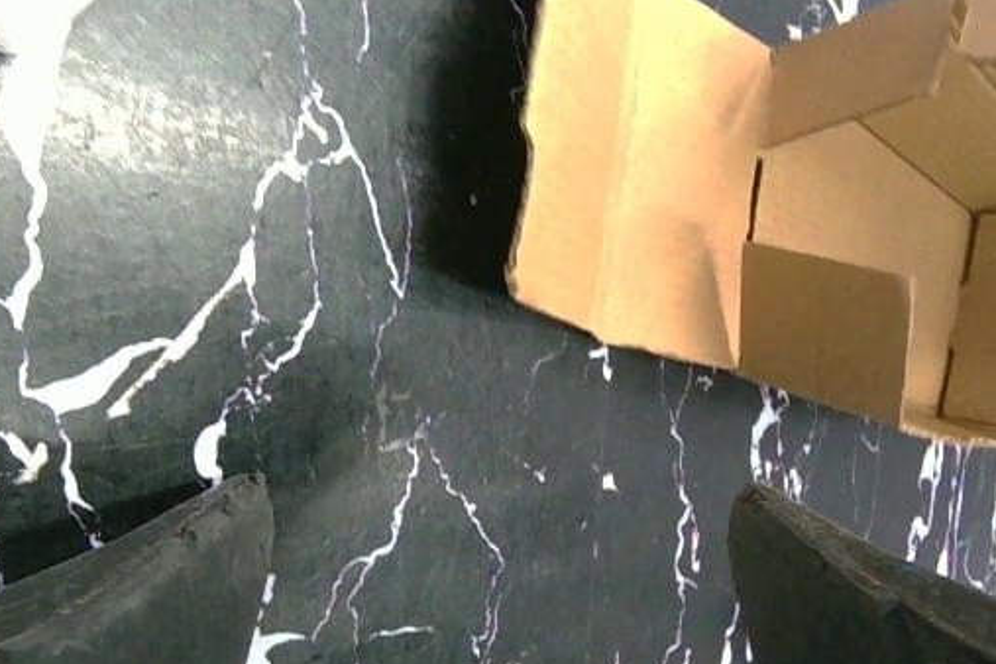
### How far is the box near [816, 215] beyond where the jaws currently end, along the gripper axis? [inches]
4.9

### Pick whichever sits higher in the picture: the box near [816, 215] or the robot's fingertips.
the box near [816, 215]

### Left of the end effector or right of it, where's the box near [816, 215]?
right

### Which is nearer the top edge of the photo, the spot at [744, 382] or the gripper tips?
the spot at [744, 382]

